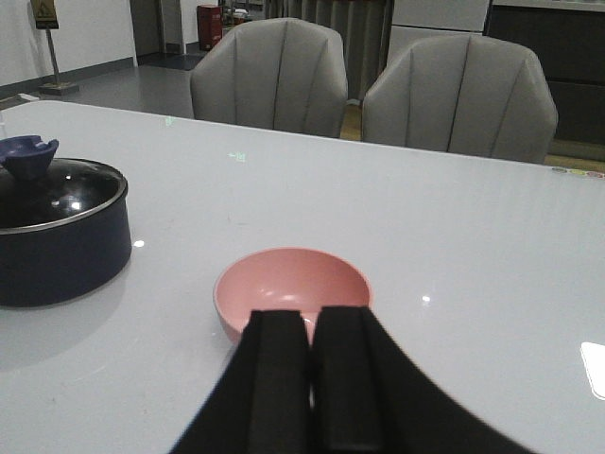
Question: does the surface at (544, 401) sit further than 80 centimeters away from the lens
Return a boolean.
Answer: False

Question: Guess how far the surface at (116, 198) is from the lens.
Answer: Roughly 46.4 centimeters from the viewpoint.

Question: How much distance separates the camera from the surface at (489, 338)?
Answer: I'd say 43.2 centimeters.

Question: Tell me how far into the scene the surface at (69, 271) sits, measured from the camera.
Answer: Close to 44.7 centimeters.

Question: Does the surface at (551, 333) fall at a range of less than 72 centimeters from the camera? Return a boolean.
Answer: True

